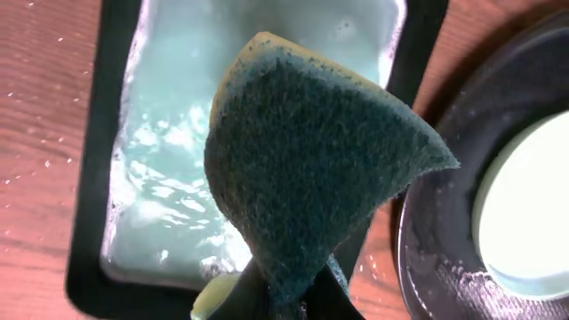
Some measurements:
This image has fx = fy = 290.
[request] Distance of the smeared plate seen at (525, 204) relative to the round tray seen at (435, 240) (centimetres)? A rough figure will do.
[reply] ~9cm
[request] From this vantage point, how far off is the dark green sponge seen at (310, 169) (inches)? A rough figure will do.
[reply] ~3in
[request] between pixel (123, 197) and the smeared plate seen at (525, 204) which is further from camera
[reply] the smeared plate seen at (525, 204)
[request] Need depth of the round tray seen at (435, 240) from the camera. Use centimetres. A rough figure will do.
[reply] ~26cm
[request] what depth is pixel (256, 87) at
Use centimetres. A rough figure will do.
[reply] ~8cm
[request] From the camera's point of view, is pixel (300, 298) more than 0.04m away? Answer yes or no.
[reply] yes
